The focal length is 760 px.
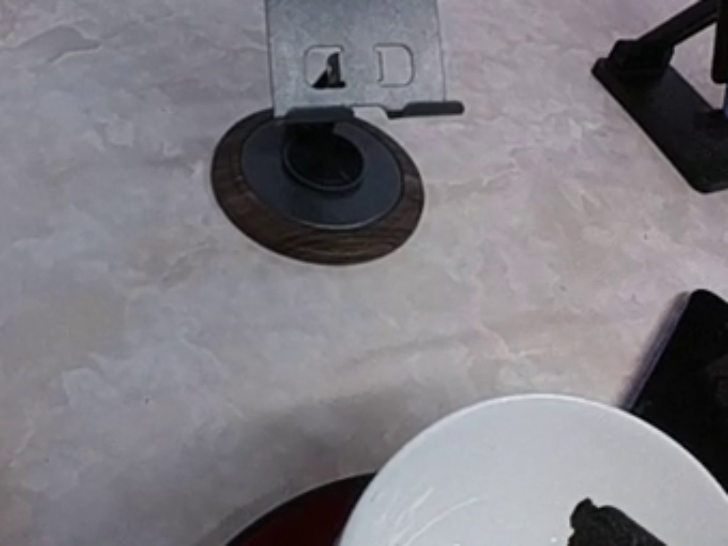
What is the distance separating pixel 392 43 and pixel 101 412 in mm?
168

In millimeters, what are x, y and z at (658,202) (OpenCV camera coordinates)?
(158, -34, 384)

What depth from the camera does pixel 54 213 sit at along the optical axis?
283 mm

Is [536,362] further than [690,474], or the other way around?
[536,362]

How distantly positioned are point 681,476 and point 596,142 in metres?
0.251

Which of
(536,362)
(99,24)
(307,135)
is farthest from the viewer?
(99,24)

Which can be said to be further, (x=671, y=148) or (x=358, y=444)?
(x=671, y=148)

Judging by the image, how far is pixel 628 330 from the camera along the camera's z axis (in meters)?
0.319

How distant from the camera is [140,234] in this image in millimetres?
287

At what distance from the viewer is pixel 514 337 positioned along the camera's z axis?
302 mm

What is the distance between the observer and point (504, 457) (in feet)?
0.630

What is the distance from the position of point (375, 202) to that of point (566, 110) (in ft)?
0.534

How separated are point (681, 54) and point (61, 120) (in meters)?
0.429

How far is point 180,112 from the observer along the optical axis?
33.9 centimetres

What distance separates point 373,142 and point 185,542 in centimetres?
19.7

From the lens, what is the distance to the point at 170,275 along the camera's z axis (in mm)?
279

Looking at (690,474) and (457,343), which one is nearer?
(690,474)

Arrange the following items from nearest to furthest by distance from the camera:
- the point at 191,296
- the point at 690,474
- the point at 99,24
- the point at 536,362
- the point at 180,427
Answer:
the point at 690,474, the point at 180,427, the point at 191,296, the point at 536,362, the point at 99,24

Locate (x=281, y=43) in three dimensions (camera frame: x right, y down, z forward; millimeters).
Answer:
(-28, -81, 259)

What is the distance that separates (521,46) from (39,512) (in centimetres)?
38.3

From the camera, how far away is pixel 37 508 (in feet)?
0.684

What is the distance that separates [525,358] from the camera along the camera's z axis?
29.5cm

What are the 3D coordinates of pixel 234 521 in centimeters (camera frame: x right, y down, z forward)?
(-3.8, 7.8, 22.5)
